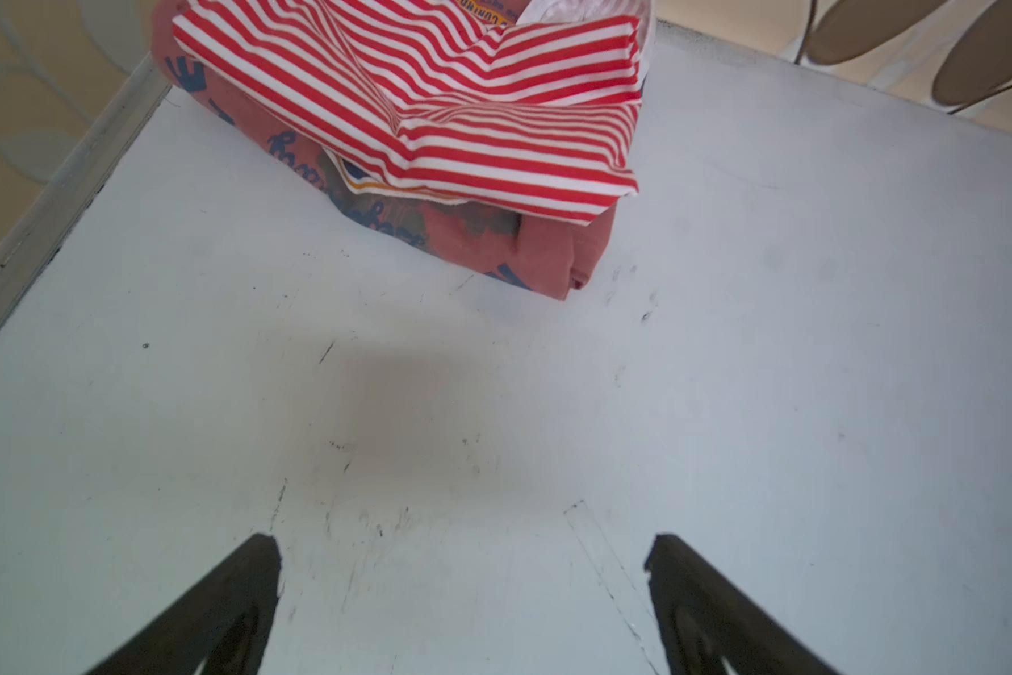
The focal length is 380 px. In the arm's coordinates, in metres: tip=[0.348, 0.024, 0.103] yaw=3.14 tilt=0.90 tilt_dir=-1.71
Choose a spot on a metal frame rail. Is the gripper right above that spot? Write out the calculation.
Metal frame rail: at (39, 217)
Going straight down, the gripper lands at: (433, 538)
Gap right in the image ≈ -0.251 m
Gap up in the image ≈ 0.172 m
Image right, in the arm's axes = (cos(yaw), sin(yaw)) = (cos(3.14), sin(3.14)) = (-1.000, 0.002)
Image up, in the arm's axes = (-sin(yaw), cos(yaw)) = (-0.002, -1.000)
Move = gap right × image right + gap up × image up = -0.251 × (-1.000, 0.002) + 0.172 × (-0.002, -1.000) = (0.251, -0.173) m
Target = tip + move = (0.348, 0.024) + (0.251, -0.173) = (0.599, -0.149) m
Length of the move = √(0.251² + (-0.173)²) = 0.305 m
Lined up (within 0.02 m)? 0.305 ≥ 0.02, so no
